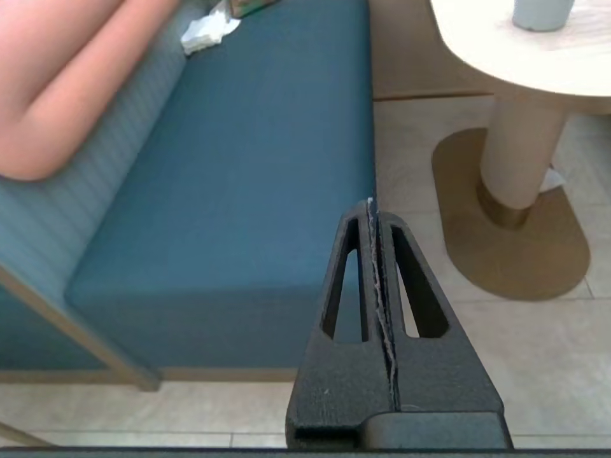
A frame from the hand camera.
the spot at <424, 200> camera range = 123.4 cm
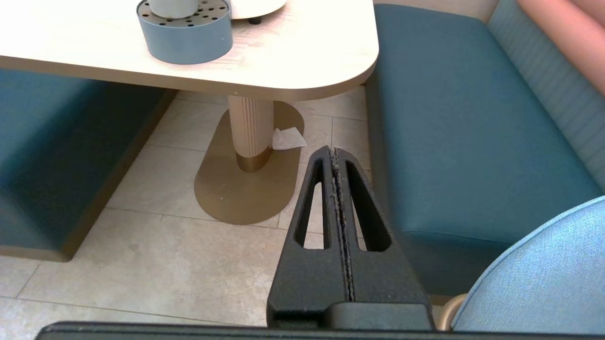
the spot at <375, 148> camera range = 98.3 cm
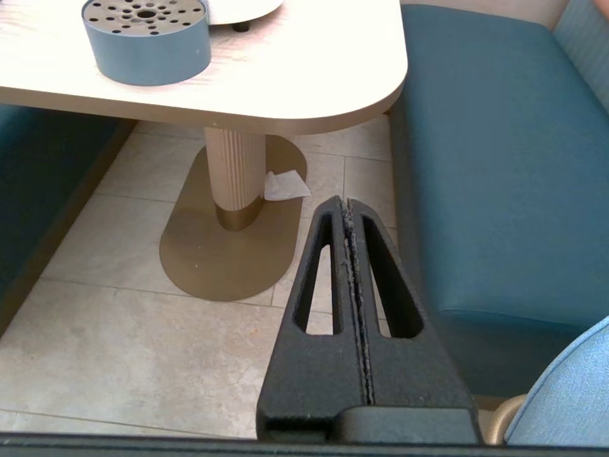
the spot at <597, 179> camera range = 79.6 cm
